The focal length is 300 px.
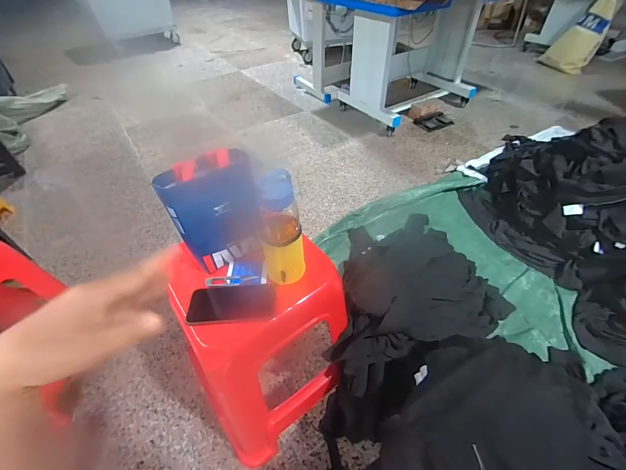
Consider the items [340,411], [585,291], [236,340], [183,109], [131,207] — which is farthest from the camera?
[183,109]

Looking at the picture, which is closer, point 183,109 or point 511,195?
point 511,195

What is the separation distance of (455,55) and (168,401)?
2311mm

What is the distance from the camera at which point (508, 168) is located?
51.49 inches

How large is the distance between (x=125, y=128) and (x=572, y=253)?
2.52 metres

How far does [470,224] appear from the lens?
1.32 meters

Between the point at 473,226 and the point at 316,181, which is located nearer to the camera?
the point at 473,226

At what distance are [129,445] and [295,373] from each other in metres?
0.47

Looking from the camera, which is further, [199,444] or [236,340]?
[199,444]

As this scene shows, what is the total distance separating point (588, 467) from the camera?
0.39 metres

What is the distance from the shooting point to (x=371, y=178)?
5.261ft

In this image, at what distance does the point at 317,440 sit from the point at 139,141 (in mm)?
1962

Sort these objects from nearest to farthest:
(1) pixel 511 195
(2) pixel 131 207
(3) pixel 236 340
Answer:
(3) pixel 236 340, (1) pixel 511 195, (2) pixel 131 207

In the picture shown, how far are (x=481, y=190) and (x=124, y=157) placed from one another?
197.2 centimetres

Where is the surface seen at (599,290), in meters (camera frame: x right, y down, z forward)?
(0.922, 0.178, 0.969)

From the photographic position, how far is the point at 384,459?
49.5 centimetres

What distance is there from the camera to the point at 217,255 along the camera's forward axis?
1.974ft

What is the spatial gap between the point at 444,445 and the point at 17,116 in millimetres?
2912

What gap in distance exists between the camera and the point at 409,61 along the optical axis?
2.03m

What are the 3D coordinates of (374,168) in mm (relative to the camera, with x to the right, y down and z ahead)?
(337, -370, 1667)

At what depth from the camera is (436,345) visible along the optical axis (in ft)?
2.59

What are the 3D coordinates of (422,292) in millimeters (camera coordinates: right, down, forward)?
(299, 157, 823)

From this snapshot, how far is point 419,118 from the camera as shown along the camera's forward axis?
1.88 metres
